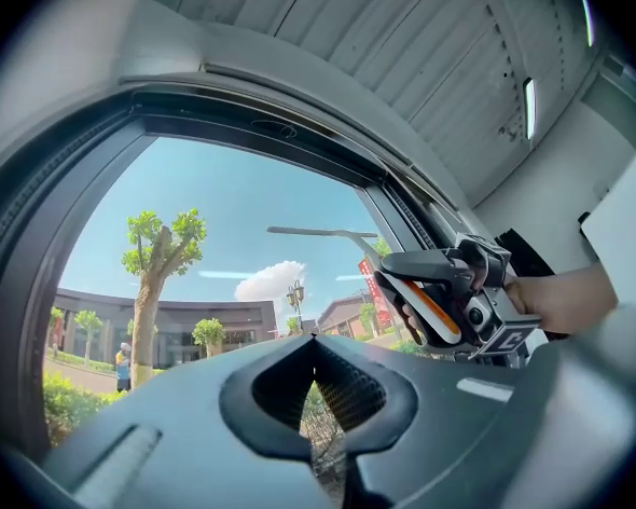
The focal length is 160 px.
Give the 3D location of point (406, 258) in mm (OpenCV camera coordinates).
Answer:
(94, 4, 161)

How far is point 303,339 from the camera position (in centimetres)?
9.4

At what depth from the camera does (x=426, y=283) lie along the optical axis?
5.95 inches

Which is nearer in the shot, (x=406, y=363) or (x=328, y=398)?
(x=406, y=363)

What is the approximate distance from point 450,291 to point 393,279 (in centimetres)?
6.7

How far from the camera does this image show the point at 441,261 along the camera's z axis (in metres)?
0.145

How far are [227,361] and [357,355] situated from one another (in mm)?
65

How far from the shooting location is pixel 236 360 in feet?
0.216

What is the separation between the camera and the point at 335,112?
32.53 inches

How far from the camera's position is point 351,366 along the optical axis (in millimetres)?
69

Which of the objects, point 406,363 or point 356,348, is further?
point 356,348

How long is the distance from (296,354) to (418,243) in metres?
0.443

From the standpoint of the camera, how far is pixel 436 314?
13.3cm

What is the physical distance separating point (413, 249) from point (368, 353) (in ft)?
1.375

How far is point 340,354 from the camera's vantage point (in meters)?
0.078

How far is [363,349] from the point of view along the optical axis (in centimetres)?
8.1

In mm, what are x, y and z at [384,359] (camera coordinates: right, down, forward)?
(33, 52, 69)

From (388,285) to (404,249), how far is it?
31.4 centimetres

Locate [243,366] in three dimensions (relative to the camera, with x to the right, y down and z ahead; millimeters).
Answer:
(-35, 52, 62)

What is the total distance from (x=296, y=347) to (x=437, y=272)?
0.150m
